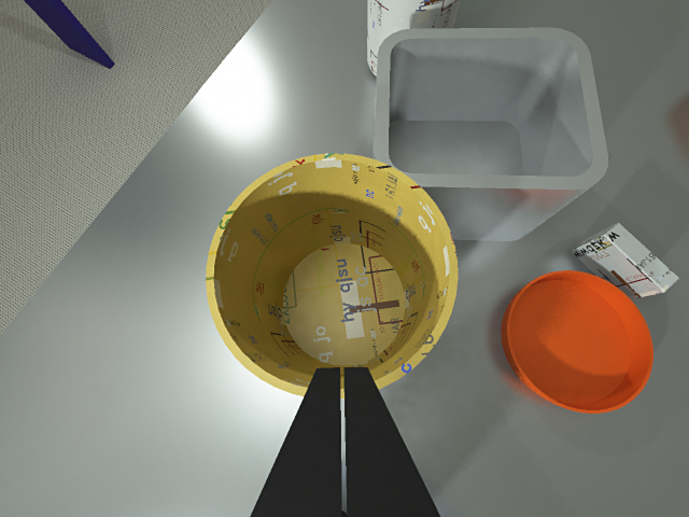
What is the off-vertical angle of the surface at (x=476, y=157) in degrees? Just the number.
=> 90
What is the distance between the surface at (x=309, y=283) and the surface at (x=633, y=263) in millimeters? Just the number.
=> 230
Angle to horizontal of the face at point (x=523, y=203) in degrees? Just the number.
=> 90
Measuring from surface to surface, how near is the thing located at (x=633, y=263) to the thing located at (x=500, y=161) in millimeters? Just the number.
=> 35
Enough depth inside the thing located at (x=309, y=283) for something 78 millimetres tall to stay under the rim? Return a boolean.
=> True
